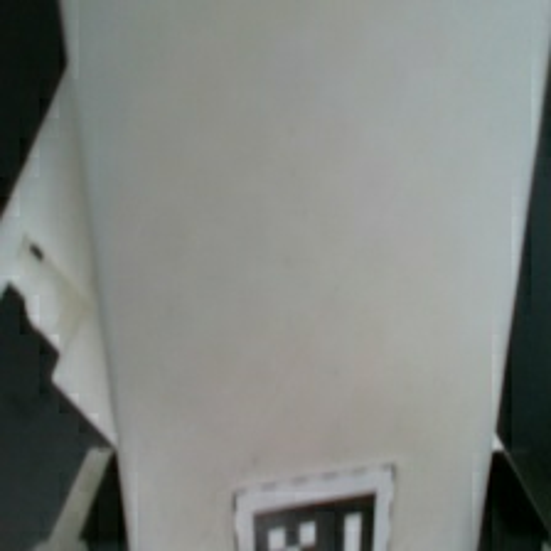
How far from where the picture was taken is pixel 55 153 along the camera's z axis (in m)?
0.074

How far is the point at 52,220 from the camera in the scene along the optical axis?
7.8 centimetres

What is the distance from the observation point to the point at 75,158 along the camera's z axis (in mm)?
75

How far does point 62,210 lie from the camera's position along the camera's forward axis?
0.077m
